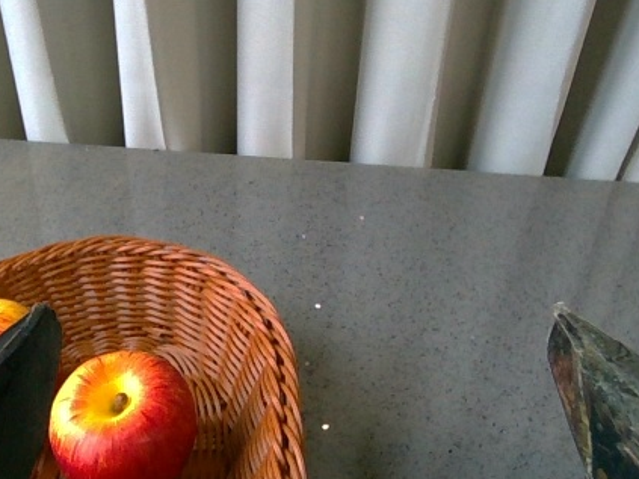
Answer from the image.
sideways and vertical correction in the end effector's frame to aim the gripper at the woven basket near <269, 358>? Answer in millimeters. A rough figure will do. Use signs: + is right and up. [5, -166]
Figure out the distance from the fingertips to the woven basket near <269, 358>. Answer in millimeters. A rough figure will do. 230
